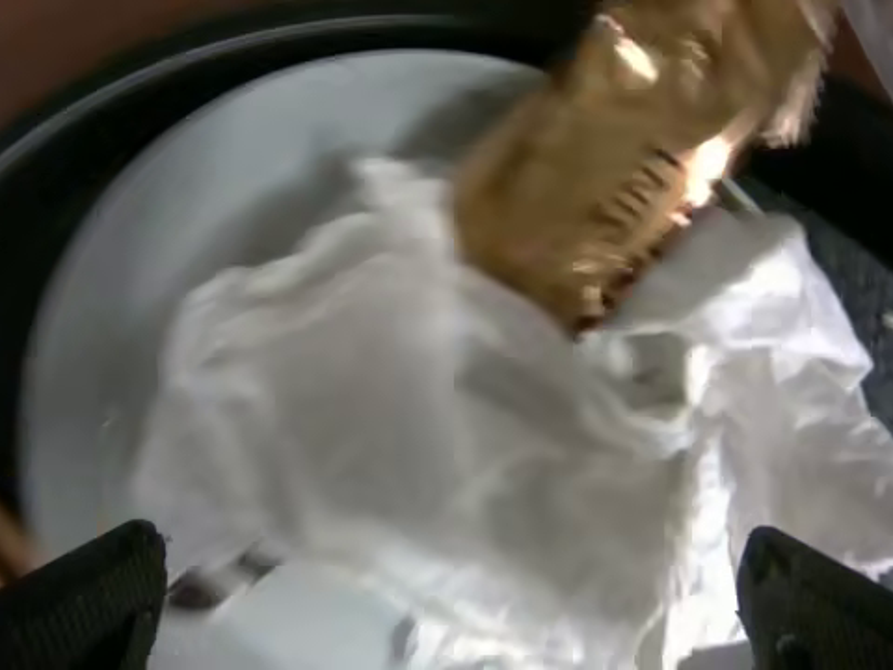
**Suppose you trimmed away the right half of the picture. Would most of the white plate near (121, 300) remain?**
Yes

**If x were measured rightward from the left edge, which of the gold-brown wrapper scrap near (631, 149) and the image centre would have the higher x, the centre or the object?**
The object

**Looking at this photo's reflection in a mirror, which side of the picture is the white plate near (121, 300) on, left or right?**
Right

